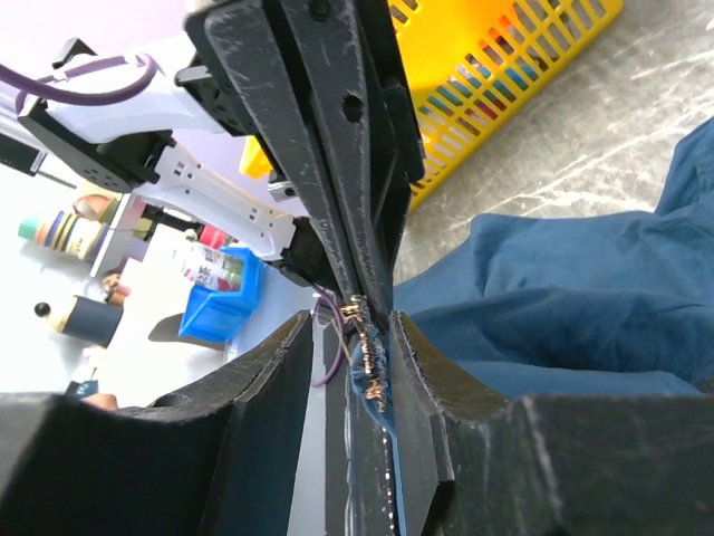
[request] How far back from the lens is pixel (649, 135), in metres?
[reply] Roughly 0.380 metres
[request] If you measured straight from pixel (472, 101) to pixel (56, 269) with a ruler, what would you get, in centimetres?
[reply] Roughly 295.2 centimetres
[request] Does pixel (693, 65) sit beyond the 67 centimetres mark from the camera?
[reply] No
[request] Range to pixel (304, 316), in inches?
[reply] Roughly 5.4 inches
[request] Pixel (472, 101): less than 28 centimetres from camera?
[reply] No
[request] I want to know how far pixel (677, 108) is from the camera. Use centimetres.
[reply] Roughly 36.8 centimetres
